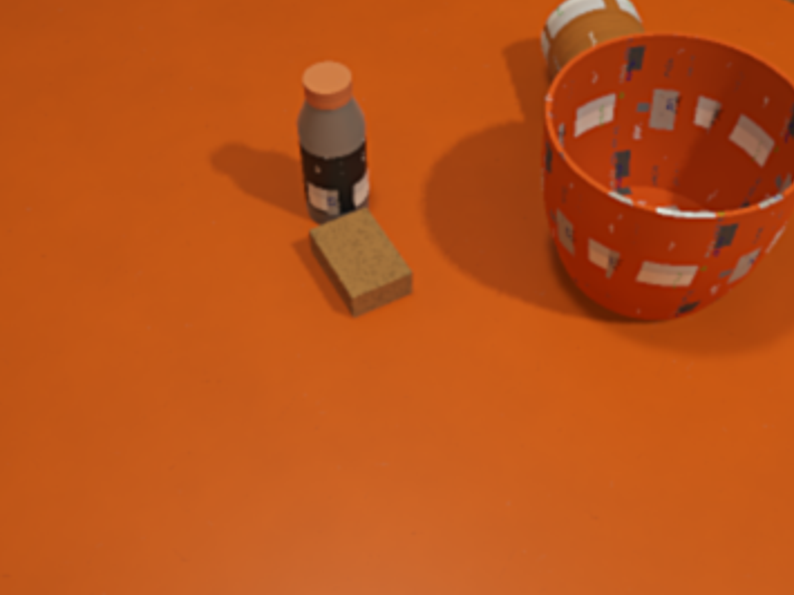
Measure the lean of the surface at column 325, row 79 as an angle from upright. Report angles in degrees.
~90 degrees

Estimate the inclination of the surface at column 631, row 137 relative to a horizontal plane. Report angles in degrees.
~76 degrees

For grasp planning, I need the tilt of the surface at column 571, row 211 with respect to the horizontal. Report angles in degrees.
~86 degrees

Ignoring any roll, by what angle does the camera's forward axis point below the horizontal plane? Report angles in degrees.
~52 degrees

